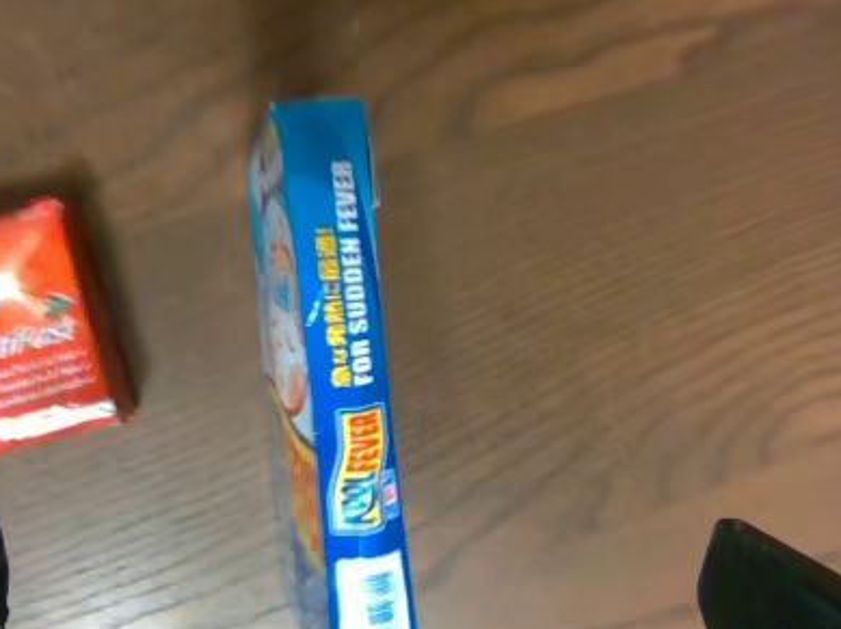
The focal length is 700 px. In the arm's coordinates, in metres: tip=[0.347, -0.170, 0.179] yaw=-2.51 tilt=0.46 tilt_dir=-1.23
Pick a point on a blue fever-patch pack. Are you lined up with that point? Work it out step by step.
Blue fever-patch pack: pixel (312, 197)
Where the gripper would land: (305, 448)
Offset right in the picture ≈ 0.001 m
Offset up in the picture ≈ 0.066 m
Picture right, in the arm's axes = (cos(yaw), sin(yaw)) = (cos(-2.51), sin(-2.51)) = (-0.807, -0.590)
Picture up, in the arm's axes = (-sin(yaw), cos(yaw)) = (0.590, -0.807)
Move = offset right × picture right + offset up × picture up = 0.001 × (-0.807, -0.590) + 0.066 × (0.590, -0.807) = (0.038, -0.054) m
New position = tip + move = (0.347, -0.170) + (0.038, -0.054) = (0.385, -0.224) m
Length of the move = √(0.038² + (-0.054)²) = 0.066 m
Lined up (within 0.02 m)? 0.066 ≥ 0.02, so no
